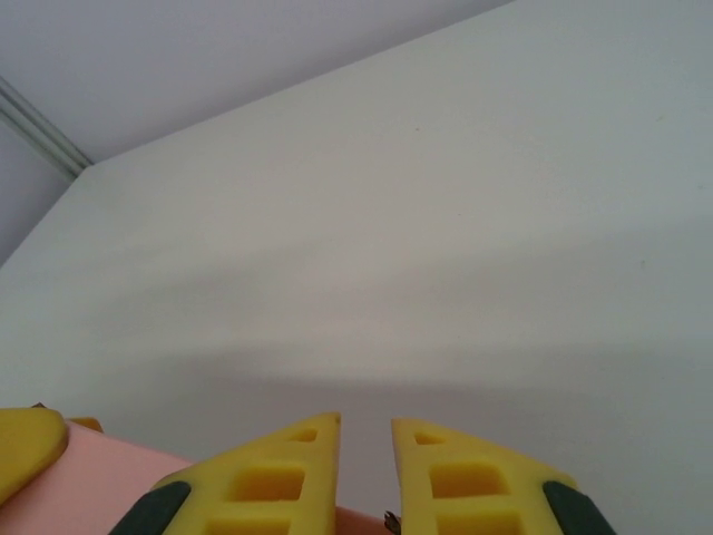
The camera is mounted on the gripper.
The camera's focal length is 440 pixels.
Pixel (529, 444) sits 17.0 centimetres from the camera.
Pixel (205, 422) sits 25.1 centimetres from the camera.
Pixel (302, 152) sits 40.7 centimetres from the camera.
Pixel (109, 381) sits 31.6 centimetres from the camera.
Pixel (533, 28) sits 36.4 centimetres from the camera.
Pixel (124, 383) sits 30.7 centimetres from the camera.
